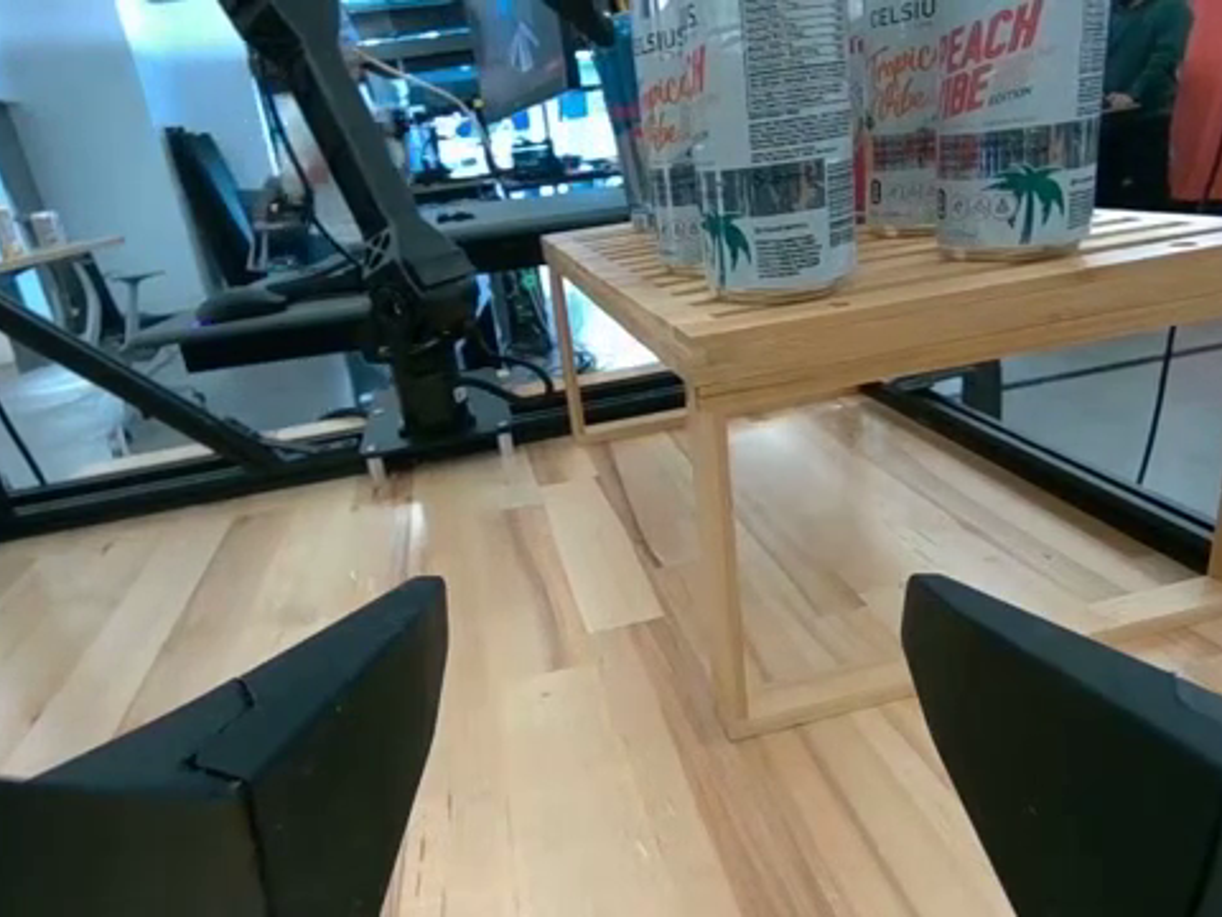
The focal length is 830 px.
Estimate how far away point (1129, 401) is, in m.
2.895
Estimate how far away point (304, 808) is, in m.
0.067
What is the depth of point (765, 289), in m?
0.295
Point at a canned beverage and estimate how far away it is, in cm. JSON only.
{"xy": [899, 52], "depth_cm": 36.9}
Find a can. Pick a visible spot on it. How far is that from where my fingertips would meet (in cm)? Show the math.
Where the fingertips would meet: pixel (683, 603), depth: about 10.9 cm
Can: pixel (1024, 47), depth: about 28.4 cm
Ahead = object depth - fingertip depth = 28.4 - 10.9 = 17.5 cm
Right of the fingertips: about 13.6 cm
Down from the fingertips: about -16.3 cm
Total distance = sqrt(ahead^2 + right^2 + down^2) = sqrt(17.5^2 + 13.6^2 + (-16.3)^2) = 27.5 cm
